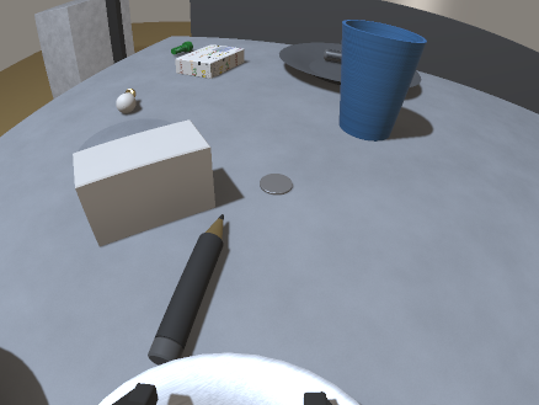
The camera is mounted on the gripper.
The forward distance from the fingertips along the tool axis to the coin at (276, 184) is 161 mm.
The forward distance from the fingertips along the tool axis to the cup is 193 mm.
The forward distance from the fingertips along the tool axis to the marker is 57 mm.
The forward distance from the fingertips along the tool axis to the block at (144, 180) is 96 mm.
